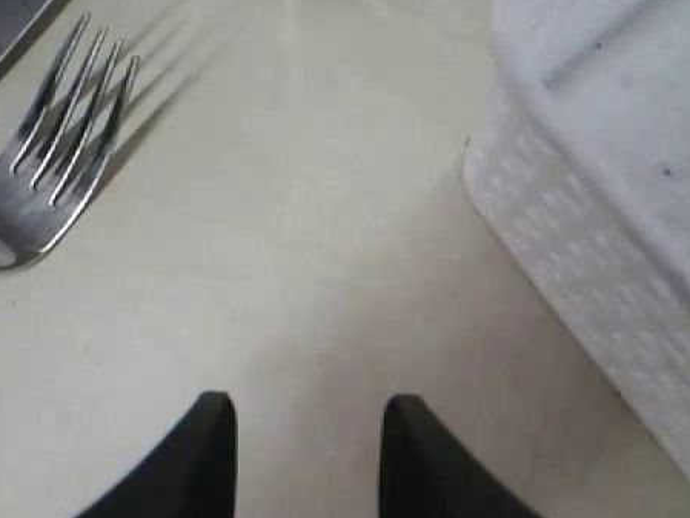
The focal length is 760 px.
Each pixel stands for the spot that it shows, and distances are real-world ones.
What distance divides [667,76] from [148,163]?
0.422 feet

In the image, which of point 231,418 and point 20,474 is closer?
point 231,418

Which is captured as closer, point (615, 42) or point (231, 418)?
point (231, 418)

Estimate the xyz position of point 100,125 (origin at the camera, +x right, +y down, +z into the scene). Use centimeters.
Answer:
(-6.1, -3.4, 18.7)

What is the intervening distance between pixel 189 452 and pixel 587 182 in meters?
0.066

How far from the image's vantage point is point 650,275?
0.381ft

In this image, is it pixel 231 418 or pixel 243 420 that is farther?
pixel 243 420

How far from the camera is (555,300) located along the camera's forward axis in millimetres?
176

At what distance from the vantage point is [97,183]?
18.6 cm

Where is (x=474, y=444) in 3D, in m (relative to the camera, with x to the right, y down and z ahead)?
(0.030, 0.044, 0.183)

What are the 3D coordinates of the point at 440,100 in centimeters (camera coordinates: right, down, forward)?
(2.3, -3.9, 19.0)

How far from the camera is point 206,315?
0.603 ft

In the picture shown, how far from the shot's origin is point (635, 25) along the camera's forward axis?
7.57 inches

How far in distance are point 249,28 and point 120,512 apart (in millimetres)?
141

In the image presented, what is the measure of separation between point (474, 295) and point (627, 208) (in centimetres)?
8.2

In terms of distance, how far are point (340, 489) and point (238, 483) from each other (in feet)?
0.079

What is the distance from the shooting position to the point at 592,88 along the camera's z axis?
19.1 centimetres

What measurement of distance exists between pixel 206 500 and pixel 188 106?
12.2 cm

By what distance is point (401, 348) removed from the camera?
184 millimetres

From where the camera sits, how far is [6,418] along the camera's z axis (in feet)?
0.588

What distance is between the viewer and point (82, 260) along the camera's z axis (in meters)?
0.184
